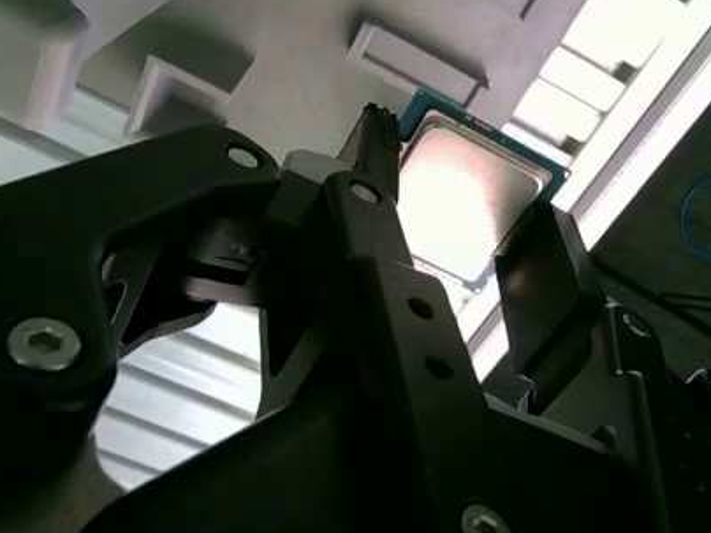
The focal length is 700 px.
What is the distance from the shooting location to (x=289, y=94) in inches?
11.95

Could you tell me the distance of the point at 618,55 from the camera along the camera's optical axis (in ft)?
0.938

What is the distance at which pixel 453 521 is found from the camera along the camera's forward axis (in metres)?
0.064

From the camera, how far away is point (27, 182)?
0.087 m

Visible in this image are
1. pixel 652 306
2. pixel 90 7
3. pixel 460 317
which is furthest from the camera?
pixel 652 306

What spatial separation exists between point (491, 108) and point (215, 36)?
0.395 feet

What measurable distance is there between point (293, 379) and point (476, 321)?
0.280 m

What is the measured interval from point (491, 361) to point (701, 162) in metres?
1.005

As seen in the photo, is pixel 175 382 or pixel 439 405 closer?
pixel 439 405

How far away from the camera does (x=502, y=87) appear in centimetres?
29.0

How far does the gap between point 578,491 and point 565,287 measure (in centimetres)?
6.0

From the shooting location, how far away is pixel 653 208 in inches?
49.57

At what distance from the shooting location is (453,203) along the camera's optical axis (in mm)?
154

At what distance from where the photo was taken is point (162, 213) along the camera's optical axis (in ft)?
0.307

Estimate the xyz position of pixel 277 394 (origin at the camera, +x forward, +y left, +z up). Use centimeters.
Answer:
(10.6, 1.2, -1.9)

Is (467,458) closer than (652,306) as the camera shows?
Yes

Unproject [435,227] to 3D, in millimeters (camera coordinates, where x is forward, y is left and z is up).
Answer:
(157, -18, 9)

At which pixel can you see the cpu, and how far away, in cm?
(469, 194), 15.2 cm
